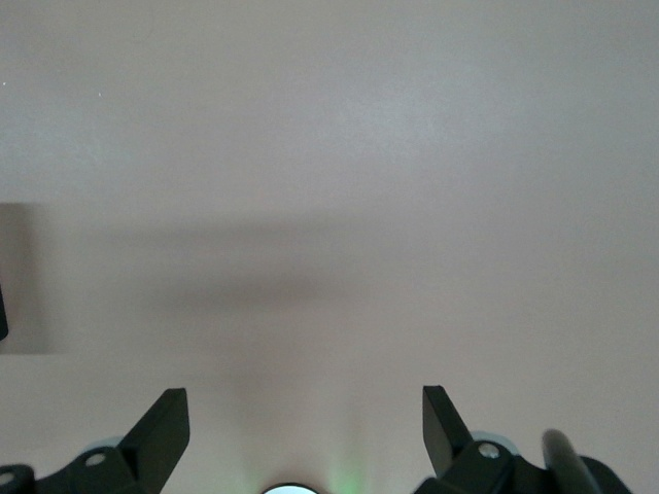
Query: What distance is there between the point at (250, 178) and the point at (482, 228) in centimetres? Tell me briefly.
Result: Between the point at (250, 178) and the point at (482, 228), the distance is 35.8 cm.
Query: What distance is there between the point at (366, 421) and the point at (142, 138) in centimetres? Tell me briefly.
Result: Between the point at (366, 421) and the point at (142, 138), the distance is 57.9 cm.
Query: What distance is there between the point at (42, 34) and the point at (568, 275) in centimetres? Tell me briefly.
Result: Between the point at (42, 34) and the point at (568, 275), the distance is 85.5 cm.
